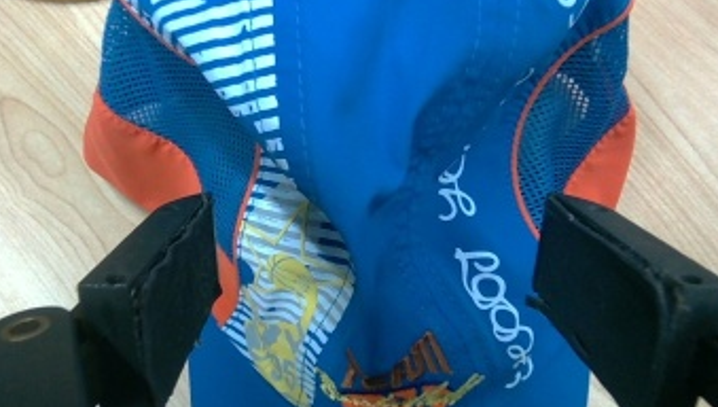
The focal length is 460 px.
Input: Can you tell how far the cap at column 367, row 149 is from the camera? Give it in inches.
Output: around 3.6 in
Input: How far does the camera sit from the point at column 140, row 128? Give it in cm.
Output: around 14.9 cm
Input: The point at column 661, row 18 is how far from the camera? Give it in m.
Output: around 0.213 m
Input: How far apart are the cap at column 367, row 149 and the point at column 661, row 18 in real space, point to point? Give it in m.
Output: around 0.197 m
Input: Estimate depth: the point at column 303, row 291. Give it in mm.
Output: around 122 mm
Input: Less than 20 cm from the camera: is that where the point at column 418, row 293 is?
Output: yep
